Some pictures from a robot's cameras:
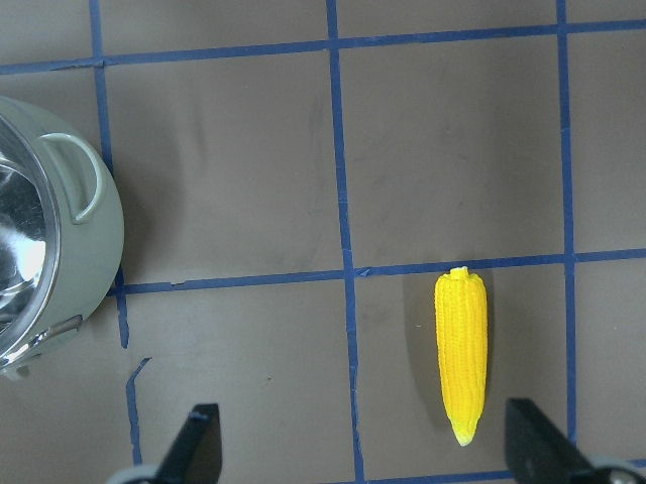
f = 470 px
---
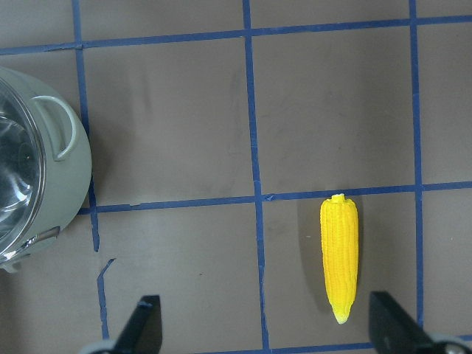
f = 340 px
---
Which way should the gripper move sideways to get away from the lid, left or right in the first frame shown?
right
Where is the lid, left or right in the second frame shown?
left
